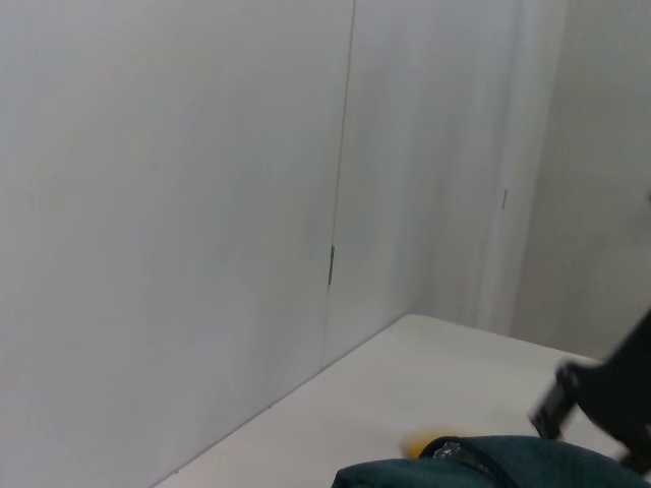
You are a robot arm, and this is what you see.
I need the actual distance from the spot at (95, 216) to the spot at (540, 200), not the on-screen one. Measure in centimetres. It comes to 135.0 cm.
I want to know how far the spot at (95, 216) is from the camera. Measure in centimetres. Depth: 36.9 cm.
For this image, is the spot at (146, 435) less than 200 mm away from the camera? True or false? false
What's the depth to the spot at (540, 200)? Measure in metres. 1.532 m from the camera.
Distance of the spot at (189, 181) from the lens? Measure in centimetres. It's 43.3 cm away.
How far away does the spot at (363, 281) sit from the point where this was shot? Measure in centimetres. Around 74.4 cm.
